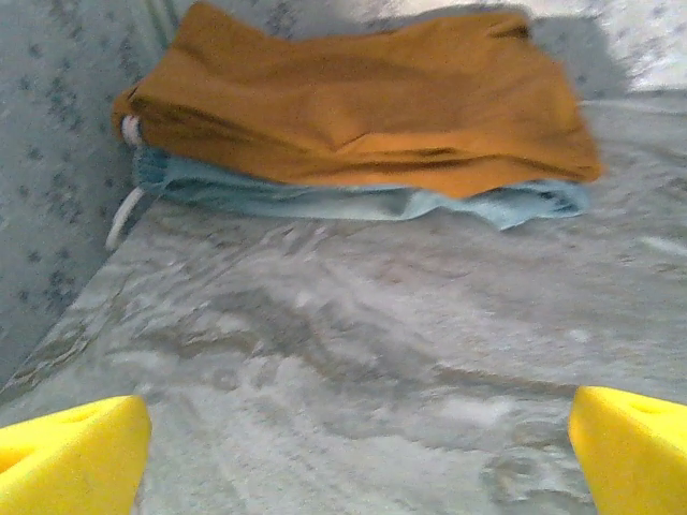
What's the straight distance from the trousers at pixel (365, 102) over to the pale blue garment at pixel (355, 204) in centimetres? No need to be exact.
about 8 cm
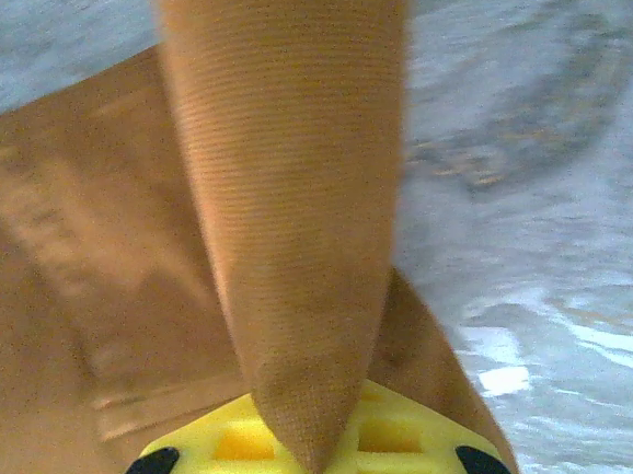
What's the straight distance from point (503, 32) over to point (509, 395) in centimetres? No need to be exact.
about 20 cm
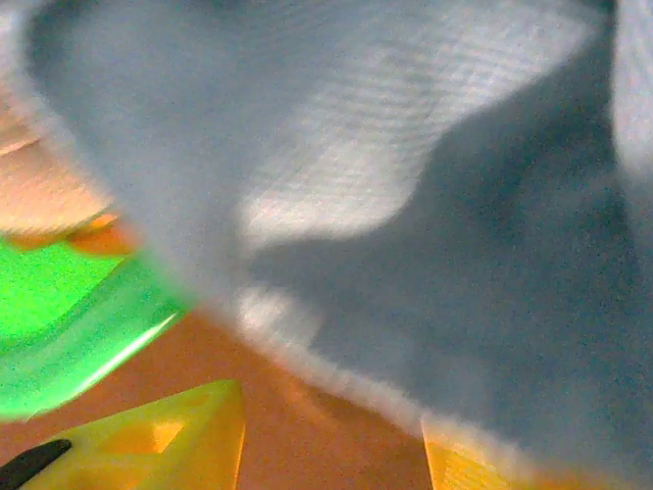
What's the straight distance from the orange cloth at pixel (327, 409) over to point (281, 327) in centimetres? No need to be exact.
about 13 cm
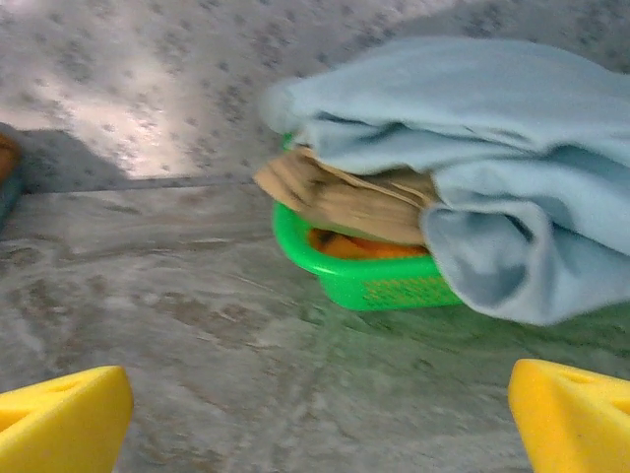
What's the straight distance from the green basket at pixel (364, 276) over to the light blue cloth at pixel (472, 128) in centimetres? No need to be exact.
about 12 cm
